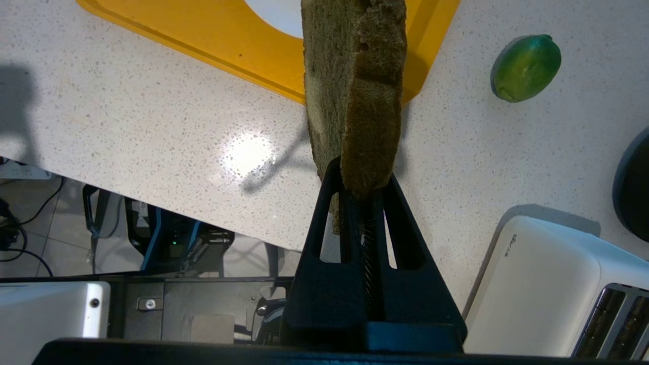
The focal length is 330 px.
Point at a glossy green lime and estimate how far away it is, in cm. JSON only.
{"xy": [525, 67], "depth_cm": 38.1}
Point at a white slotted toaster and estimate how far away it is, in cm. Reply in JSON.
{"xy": [557, 284], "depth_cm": 35.9}
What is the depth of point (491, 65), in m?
0.43
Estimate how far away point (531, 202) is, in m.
0.49
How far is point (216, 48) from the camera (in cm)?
39.0
